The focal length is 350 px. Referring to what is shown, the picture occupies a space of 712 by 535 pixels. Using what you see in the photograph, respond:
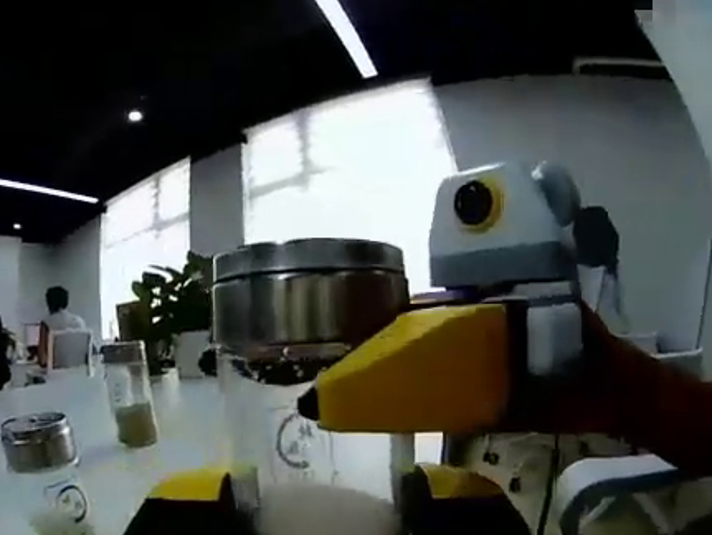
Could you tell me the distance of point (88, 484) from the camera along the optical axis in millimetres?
188

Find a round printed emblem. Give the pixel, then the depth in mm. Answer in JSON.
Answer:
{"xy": [301, 445], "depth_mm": 70}

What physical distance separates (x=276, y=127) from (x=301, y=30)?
962mm

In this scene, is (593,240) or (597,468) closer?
(597,468)

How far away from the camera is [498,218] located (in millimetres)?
153

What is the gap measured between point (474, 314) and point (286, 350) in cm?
3.9

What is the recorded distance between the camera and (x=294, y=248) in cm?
7.2

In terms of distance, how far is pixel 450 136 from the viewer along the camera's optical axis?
92.47 inches

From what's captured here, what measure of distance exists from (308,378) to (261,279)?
23 mm

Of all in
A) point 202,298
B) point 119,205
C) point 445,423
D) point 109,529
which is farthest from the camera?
point 119,205

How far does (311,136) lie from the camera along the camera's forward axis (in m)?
2.72

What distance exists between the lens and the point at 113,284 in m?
3.32

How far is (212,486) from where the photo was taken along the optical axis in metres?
0.08

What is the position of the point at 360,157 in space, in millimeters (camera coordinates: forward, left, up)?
(2566, -47, 842)

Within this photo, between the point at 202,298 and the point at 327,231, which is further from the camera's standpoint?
the point at 327,231

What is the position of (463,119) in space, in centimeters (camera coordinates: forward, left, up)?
(233.0, -80.0, 110.9)

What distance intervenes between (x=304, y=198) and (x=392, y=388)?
8.875 ft

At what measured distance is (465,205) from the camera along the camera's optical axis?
6.50 inches
